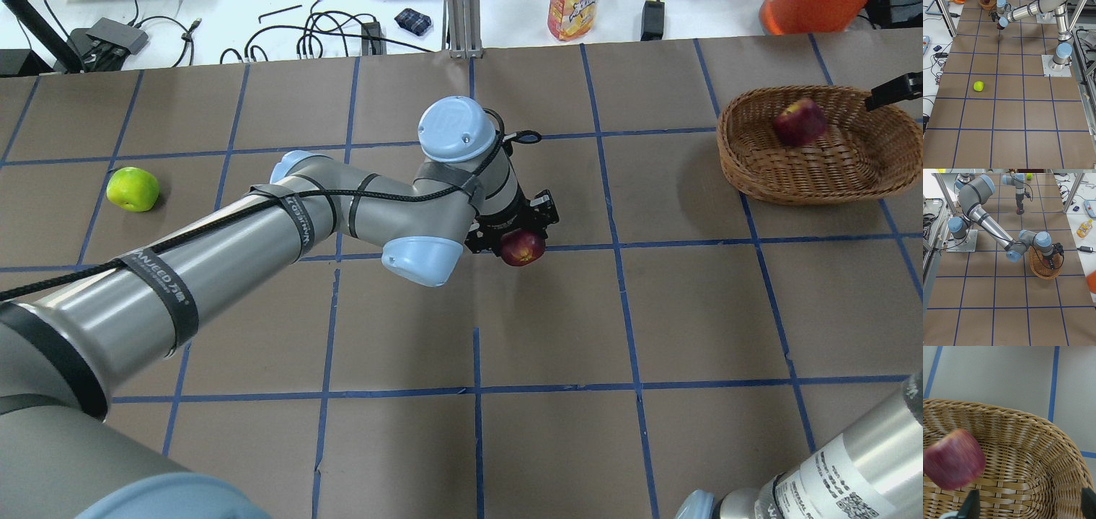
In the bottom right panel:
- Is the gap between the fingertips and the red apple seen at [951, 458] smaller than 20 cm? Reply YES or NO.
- YES
